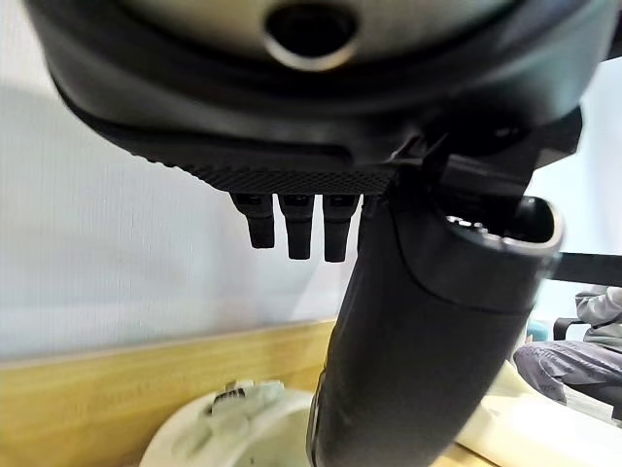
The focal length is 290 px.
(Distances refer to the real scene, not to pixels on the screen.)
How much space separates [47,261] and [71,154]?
0.069m

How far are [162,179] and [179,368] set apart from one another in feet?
0.449

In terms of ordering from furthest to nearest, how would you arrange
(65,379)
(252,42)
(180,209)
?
1. (180,209)
2. (65,379)
3. (252,42)

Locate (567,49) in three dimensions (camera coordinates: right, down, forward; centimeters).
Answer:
(3.4, -2.7, 4.1)

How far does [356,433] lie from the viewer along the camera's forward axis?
0.082 metres

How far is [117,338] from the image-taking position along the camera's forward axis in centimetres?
21.5

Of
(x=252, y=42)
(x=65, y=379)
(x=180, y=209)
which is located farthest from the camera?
(x=180, y=209)

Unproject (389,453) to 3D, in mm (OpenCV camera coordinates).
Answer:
(18, 58, 82)

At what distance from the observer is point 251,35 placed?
4.0cm

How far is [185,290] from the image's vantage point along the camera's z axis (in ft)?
0.795

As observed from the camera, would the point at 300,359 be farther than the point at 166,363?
Yes

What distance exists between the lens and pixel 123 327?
8.54 inches

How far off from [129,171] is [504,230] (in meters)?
0.233

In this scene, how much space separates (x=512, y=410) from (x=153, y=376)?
256 millimetres

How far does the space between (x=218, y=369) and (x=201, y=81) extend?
0.731ft

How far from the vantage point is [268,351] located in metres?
0.251

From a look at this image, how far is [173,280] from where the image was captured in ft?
0.776

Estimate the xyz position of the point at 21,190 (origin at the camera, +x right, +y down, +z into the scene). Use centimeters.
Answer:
(-18.0, -3.2, 17.5)

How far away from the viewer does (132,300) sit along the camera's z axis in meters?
0.220

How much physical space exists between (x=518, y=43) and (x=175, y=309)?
25.9 cm

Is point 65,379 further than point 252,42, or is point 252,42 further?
point 65,379

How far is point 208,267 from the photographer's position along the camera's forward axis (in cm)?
25.4

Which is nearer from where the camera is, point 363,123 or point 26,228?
point 363,123
